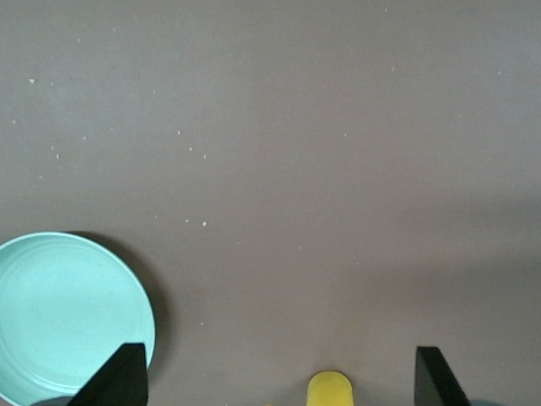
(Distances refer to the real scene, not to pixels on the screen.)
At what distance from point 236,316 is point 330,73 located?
26.7cm

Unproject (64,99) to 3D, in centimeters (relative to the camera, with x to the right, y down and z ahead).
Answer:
(-20.6, -10.4, 47.7)

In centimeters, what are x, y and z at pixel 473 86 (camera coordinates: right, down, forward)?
(19.6, -11.3, 42.1)

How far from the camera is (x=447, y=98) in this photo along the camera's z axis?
426 millimetres

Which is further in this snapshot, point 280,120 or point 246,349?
point 246,349

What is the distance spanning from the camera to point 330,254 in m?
0.465

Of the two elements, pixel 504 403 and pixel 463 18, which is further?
pixel 504 403

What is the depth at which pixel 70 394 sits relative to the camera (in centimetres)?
51.4

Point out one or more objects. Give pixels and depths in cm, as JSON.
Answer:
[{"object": "mint-green plate", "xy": [57, 318], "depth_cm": 51.0}]

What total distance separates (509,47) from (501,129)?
78 mm

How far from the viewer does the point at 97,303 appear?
50.2 cm

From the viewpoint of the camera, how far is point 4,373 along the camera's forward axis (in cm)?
51.7

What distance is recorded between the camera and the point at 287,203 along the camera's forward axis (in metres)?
0.463

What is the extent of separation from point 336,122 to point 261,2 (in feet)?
0.443

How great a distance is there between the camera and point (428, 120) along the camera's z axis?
17.00 inches

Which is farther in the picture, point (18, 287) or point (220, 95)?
point (18, 287)

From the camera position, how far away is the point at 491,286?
446 millimetres

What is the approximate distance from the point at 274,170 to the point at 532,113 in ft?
0.848
